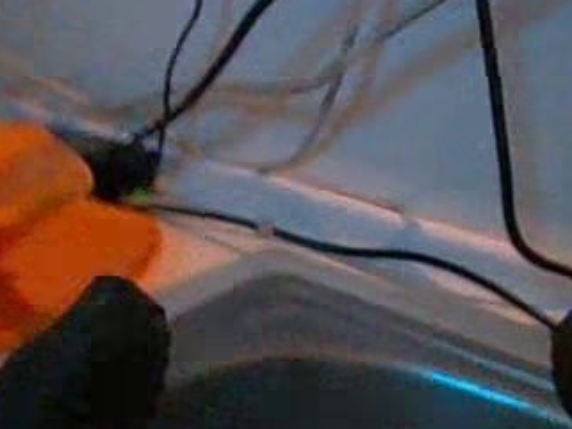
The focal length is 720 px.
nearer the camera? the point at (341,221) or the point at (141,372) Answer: The point at (141,372)
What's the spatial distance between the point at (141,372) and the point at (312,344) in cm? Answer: 27.8 cm
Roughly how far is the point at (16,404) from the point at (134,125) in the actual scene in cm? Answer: 48.0 cm
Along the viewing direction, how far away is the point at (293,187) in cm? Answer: 48.3 cm
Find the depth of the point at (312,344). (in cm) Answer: 36.2 cm
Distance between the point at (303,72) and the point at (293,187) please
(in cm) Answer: 7.7 cm
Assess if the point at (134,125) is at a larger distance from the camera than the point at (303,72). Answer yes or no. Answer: Yes
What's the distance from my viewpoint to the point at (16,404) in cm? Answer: 6.8 cm
